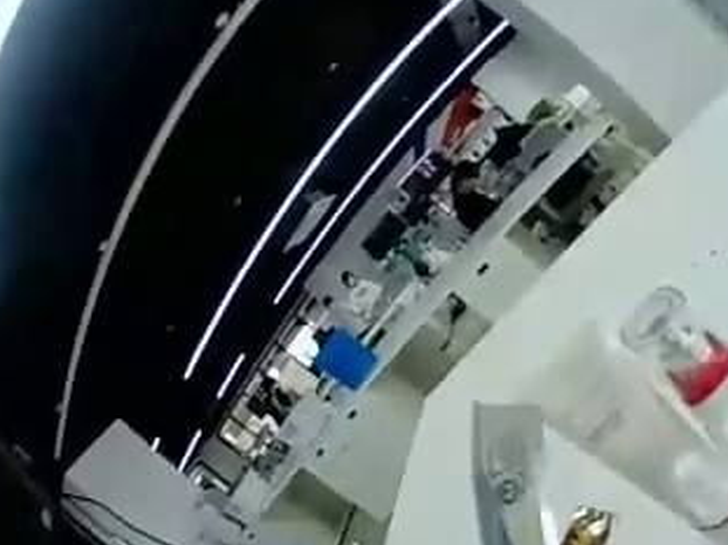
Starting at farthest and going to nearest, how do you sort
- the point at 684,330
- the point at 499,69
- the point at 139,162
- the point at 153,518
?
the point at 499,69 → the point at 153,518 → the point at 139,162 → the point at 684,330

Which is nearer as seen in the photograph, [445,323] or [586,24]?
[586,24]

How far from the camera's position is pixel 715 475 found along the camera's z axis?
16.4 centimetres

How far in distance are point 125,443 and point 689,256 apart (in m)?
5.089

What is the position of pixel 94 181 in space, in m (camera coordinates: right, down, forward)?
(-1.562, -0.569, 2.481)

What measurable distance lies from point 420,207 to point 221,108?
2.470 meters

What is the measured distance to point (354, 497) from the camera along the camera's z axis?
9.691 feet

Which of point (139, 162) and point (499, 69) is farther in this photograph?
point (499, 69)

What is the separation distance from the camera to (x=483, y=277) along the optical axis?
242.9cm

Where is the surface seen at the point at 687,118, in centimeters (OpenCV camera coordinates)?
(168.6, -94.6, 220.3)

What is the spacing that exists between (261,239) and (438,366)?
2.297 meters

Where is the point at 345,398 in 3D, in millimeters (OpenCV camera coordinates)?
(-133, 786, 3046)

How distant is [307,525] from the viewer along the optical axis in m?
3.550

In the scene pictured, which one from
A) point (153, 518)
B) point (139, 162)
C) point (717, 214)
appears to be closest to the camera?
point (717, 214)

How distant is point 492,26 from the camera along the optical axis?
478.7cm

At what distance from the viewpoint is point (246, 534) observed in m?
3.456

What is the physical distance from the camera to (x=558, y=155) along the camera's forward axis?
2759mm

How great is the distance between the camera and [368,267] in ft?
16.820

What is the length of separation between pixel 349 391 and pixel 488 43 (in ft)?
12.956

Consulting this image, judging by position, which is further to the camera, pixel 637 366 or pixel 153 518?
pixel 153 518

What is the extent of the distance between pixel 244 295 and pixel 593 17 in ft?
13.550

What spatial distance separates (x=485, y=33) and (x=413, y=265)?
266.4 cm

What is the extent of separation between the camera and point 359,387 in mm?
2919
